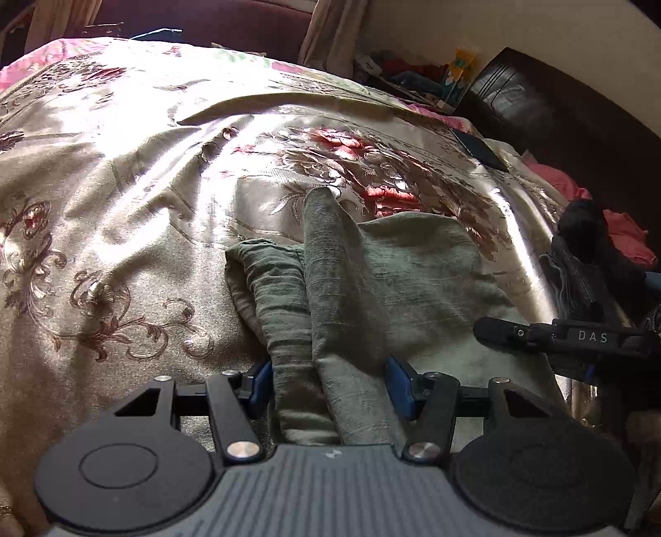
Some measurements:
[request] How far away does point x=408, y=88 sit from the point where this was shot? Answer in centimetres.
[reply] 144.6 cm
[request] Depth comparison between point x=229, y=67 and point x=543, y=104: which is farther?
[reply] point x=543, y=104
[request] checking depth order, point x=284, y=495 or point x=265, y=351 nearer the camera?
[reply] point x=284, y=495
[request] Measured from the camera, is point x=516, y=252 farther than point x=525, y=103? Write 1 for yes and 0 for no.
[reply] 0
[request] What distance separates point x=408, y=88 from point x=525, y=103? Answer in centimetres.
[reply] 68.8 cm
